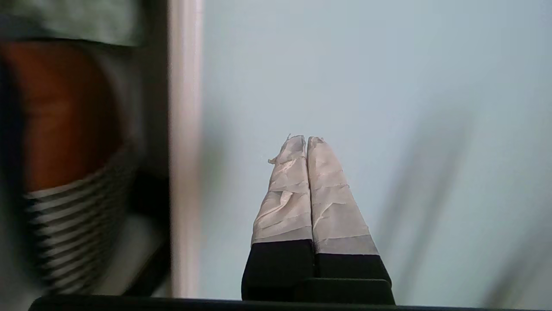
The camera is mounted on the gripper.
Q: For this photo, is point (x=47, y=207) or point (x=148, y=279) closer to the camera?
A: Point (x=47, y=207)
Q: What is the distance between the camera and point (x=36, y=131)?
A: 380 mm
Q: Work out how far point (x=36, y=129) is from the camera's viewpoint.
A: 380 mm
